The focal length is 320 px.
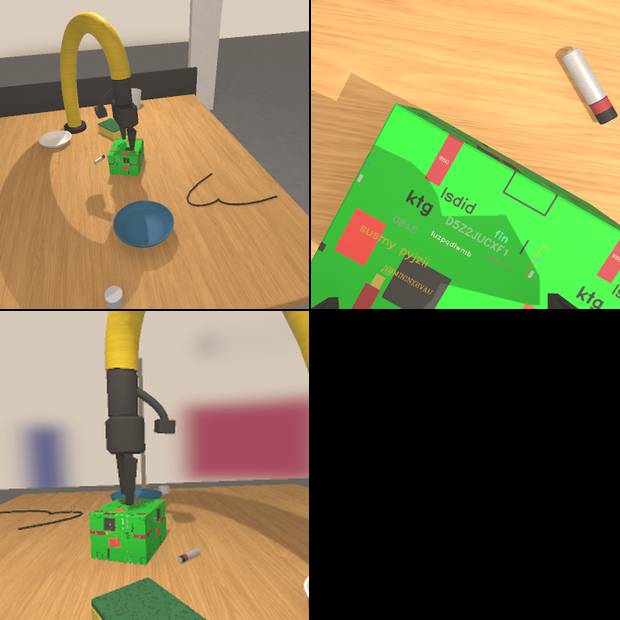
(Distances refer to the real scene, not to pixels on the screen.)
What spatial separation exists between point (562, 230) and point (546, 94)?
0.308ft

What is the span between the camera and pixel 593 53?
187mm

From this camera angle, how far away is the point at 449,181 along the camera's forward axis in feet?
0.396

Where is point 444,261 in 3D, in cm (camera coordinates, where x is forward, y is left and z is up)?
(12.4, 0.8, -4.1)

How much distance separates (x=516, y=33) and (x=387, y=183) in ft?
0.390

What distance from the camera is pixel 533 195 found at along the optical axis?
121 millimetres

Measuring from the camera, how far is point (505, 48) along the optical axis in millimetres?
188

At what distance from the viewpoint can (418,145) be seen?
0.120m

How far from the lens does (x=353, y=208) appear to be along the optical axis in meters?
0.123

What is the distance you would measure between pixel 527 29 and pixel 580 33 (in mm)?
31

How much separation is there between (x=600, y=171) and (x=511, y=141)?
5.5cm

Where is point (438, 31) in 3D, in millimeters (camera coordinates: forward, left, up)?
(188, 16, 71)

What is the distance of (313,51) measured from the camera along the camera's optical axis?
0.626ft

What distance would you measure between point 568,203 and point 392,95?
121 millimetres

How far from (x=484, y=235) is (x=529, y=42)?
11.8 cm

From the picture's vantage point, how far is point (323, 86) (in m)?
0.193

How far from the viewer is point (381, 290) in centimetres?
12.6

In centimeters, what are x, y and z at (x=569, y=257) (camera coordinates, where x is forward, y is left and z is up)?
(12.2, -3.9, -3.9)
